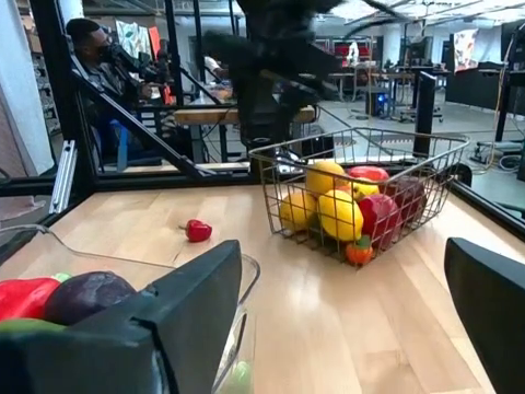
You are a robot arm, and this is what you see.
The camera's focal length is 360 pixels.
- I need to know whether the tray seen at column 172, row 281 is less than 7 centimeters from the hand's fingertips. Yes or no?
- Yes.
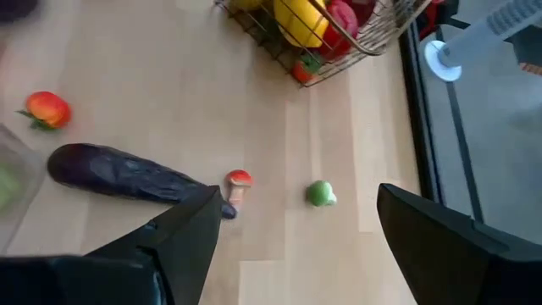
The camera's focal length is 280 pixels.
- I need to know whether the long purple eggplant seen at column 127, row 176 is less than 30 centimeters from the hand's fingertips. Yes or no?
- Yes.
